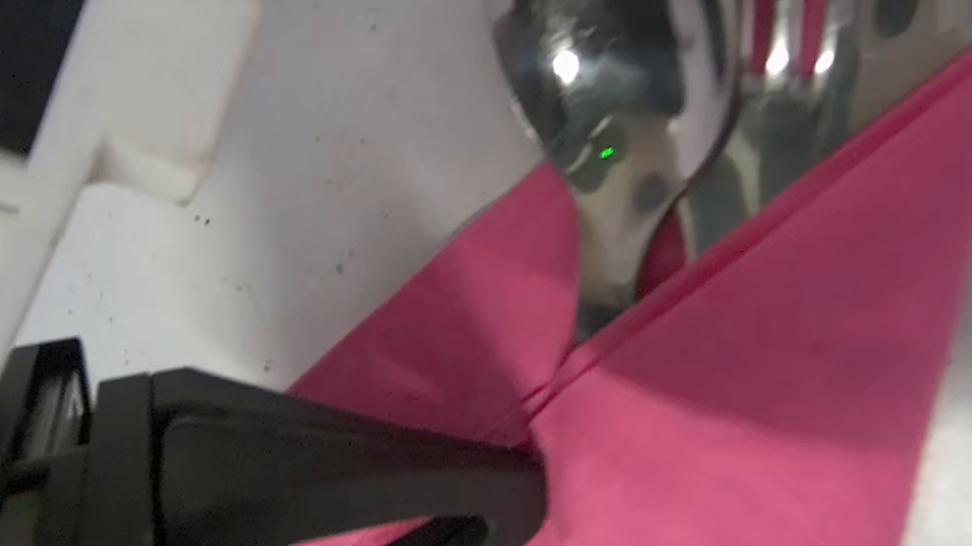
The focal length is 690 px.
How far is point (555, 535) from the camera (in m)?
0.143
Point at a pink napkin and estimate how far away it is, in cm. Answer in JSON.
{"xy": [729, 427], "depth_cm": 11.4}
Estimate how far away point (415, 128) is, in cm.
15.0
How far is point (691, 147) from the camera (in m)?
0.109
